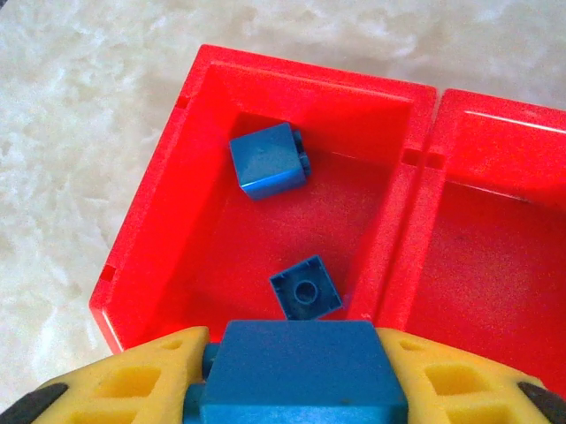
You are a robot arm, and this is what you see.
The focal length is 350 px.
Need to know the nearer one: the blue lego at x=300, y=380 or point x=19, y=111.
The blue lego at x=300, y=380

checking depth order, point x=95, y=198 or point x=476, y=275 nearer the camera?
Point x=476, y=275

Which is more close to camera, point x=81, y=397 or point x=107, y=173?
Point x=81, y=397

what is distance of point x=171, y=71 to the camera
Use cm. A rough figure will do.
28 centimeters

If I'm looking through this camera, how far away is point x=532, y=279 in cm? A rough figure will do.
19 centimeters

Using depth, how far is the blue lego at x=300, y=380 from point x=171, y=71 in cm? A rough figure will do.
27 centimeters

